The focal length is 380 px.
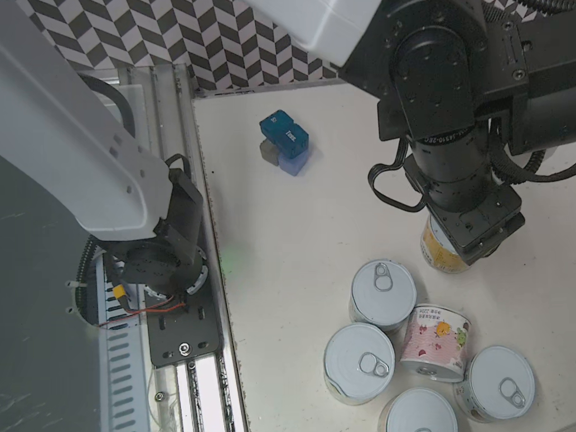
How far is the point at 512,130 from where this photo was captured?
0.688ft

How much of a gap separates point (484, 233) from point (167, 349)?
350mm

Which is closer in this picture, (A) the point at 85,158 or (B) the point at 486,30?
(B) the point at 486,30

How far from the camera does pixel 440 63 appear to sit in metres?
0.18

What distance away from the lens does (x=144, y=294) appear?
1.526ft

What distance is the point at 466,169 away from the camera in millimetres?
248

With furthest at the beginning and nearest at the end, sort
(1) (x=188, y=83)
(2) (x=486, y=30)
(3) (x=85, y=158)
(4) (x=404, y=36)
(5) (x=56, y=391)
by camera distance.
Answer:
(1) (x=188, y=83)
(5) (x=56, y=391)
(3) (x=85, y=158)
(2) (x=486, y=30)
(4) (x=404, y=36)

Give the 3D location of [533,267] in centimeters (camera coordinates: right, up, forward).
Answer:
(34.8, -6.6, 46.1)

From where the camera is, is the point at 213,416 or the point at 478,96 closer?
the point at 478,96

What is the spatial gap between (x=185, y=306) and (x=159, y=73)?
341 millimetres

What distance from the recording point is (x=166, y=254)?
38.8 cm

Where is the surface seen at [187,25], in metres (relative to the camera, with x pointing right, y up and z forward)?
(-0.123, 0.237, 0.590)

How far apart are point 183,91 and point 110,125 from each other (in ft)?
1.02

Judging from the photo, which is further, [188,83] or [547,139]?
[188,83]

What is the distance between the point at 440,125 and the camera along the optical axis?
208mm

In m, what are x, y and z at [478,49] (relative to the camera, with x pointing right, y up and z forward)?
(0.099, 0.081, 0.184)

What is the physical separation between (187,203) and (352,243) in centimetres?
20.8

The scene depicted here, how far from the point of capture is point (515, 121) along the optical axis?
0.667 feet

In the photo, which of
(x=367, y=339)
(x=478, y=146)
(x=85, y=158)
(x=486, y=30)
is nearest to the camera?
(x=486, y=30)

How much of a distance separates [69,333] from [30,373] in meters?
0.05

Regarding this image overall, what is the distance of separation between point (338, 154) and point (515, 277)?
1.007 feet

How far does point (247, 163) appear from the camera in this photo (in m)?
0.57

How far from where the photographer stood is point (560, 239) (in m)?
0.48
